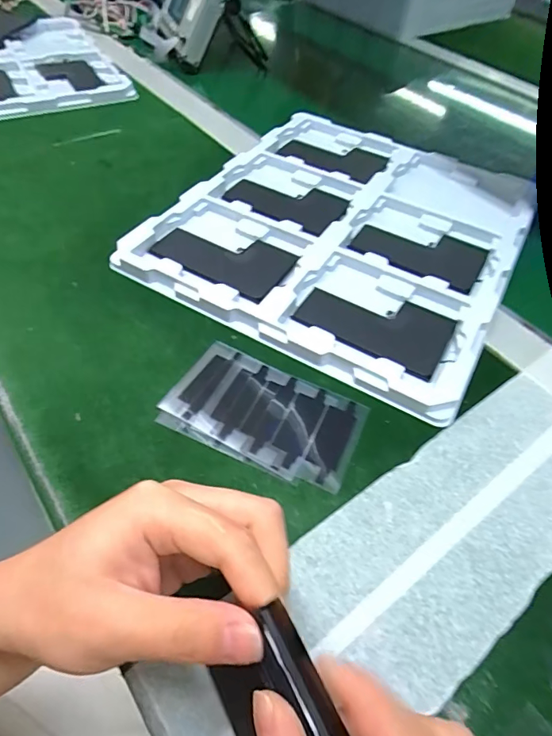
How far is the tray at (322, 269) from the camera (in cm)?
39.6
